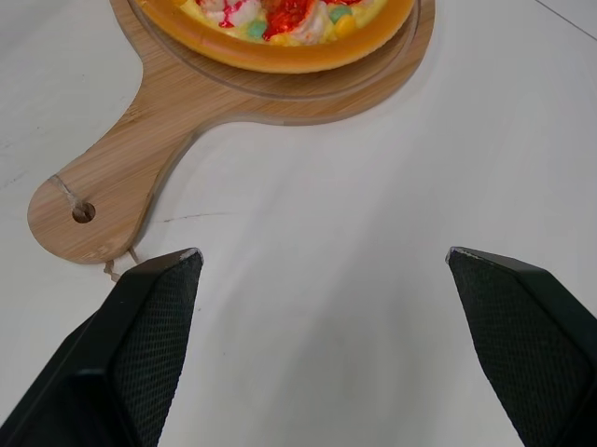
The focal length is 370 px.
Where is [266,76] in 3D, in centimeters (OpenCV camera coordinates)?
(-1.7, -7.7, 18.9)

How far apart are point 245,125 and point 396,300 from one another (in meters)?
0.117

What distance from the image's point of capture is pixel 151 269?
78 mm

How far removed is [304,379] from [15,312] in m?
0.125

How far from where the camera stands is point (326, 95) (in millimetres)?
194

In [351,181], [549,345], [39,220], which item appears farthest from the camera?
[351,181]

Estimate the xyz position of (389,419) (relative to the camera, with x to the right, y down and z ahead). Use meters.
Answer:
(0.040, 0.086, 0.161)

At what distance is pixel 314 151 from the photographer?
7.57 inches

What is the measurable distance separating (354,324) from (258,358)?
0.152 feet

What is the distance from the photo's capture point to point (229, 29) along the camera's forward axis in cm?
17.3

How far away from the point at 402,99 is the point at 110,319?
0.196 m

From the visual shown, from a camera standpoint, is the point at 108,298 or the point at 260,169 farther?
the point at 260,169

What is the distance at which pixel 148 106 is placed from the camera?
0.174 m

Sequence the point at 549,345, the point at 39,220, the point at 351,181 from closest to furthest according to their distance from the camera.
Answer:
the point at 549,345, the point at 39,220, the point at 351,181

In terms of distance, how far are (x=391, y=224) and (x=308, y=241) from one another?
45 millimetres

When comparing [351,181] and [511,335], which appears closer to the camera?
[511,335]

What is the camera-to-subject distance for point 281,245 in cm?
17.6

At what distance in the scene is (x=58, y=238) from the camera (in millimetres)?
152

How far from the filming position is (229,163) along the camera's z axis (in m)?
0.182

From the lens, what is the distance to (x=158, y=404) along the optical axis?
0.071 metres

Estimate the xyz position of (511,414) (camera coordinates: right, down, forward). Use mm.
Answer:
(44, 39, 75)

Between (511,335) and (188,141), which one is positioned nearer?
(511,335)

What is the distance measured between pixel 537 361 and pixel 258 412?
0.390 feet
